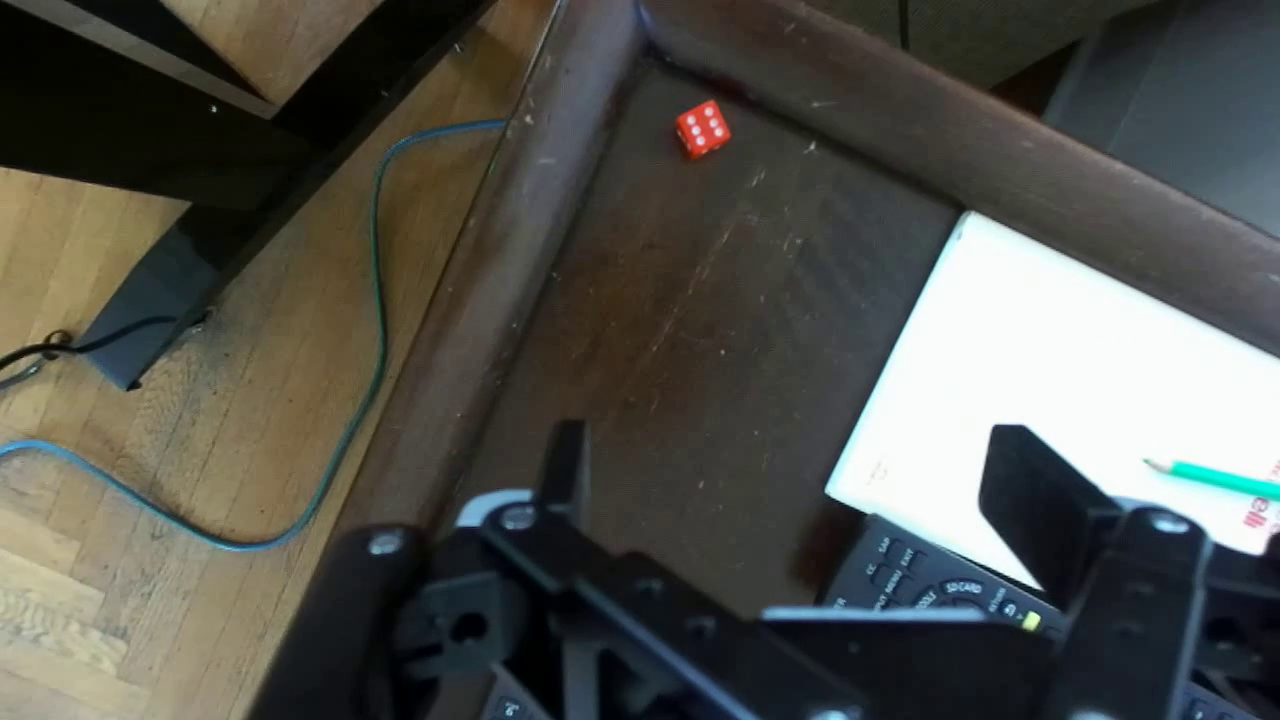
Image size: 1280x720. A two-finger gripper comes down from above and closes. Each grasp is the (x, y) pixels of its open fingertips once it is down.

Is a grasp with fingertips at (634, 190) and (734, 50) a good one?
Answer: No

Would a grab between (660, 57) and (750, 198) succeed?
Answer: No

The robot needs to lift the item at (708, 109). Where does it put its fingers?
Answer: [[692, 92], [724, 165]]

